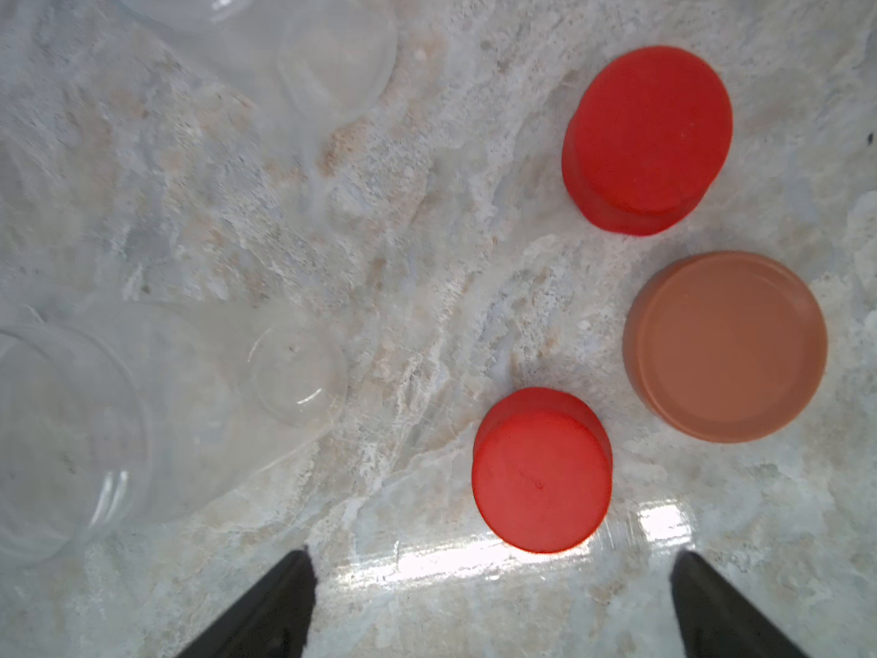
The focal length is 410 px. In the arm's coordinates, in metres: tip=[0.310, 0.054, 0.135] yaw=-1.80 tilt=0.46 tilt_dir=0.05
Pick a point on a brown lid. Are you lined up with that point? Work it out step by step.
Brown lid: pixel (723, 346)
Where the gripper would land: (526, 457)
Offset right in the image ≈ 0.087 m
Offset up in the image ≈ 0.046 m
Image right, in the arm's axes = (cos(yaw), sin(yaw)) = (cos(-1.80), sin(-1.80)) = (-0.227, -0.974)
Image up, in the arm's axes = (-sin(yaw), cos(yaw)) = (0.974, -0.227)
Move = offset right * image right + offset up * image up = 0.087 * (-0.227, -0.974) + 0.046 * (0.974, -0.227) = (0.025, -0.095) m
Target = tip + move = (0.310, 0.054) + (0.025, -0.095) = (0.335, -0.041) m
Length of the move = sqrt(0.025^2 + (-0.095)^2) = 0.098 m
Lined up (within 0.02 m)? 0.098 >= 0.02, so no
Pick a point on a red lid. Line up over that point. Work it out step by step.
Red lid: pixel (541, 473)
Where the gripper would land: (526, 457)
Offset right in the image ≈ 0.007 m
Offset up in the image ≈ -0.007 m
Image right, in the arm's axes = (cos(yaw), sin(yaw)) = (cos(-1.80), sin(-1.80)) = (-0.227, -0.974)
Image up, in the arm's axes = (-sin(yaw), cos(yaw)) = (0.974, -0.227)
Move = offset right * image right + offset up * image up = 0.007 * (-0.227, -0.974) + (-0.007) * (0.974, -0.227) = (-0.008, -0.005) m
Target = tip + move = (0.310, 0.054) + (-0.008, -0.005) = (0.302, 0.049) m
Length of the move = sqrt((-0.008)^2 + (-0.005)^2) = 0.009 m
Lined up to begin with (within 0.02 m)? 0.009 < 0.02, so yes
